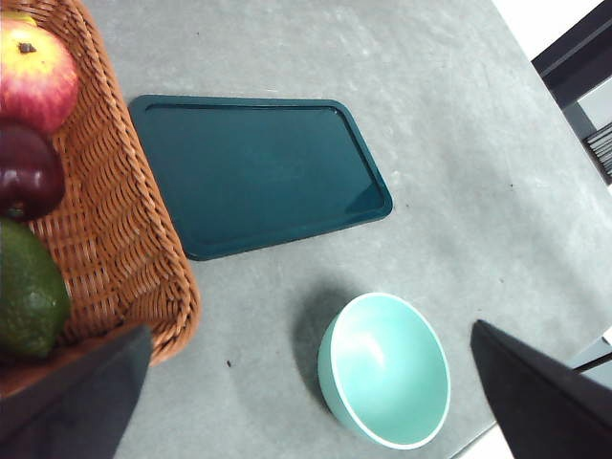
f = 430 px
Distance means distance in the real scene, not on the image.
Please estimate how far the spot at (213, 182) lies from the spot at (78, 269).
5.4 inches
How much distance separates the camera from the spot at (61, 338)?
11.0 inches
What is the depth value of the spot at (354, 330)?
15.6 inches
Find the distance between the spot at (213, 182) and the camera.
15.5 inches
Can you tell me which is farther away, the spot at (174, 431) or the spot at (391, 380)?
The spot at (391, 380)
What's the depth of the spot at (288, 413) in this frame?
13.5 inches
